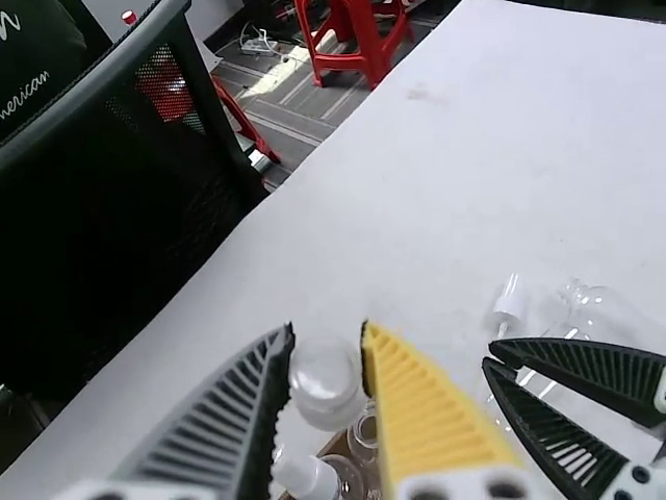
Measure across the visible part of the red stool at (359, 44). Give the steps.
Physical span ≈ 38.5 cm
Endpoints: (306, 44), (399, 44)
Span in the image = 399 − 306 = 93 px
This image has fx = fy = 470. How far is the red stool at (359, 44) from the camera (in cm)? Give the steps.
Distance = focal length × physical span / span in the image = 470 × 38.5 / 93 = 194.6 cm
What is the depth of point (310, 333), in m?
0.45
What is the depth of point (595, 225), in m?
0.44
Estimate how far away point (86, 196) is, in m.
0.51
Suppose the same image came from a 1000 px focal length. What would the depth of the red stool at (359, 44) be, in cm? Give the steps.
Distance = focal length × physical span / span in the image = 1000 × 38.5 / 93 = 414.0 cm
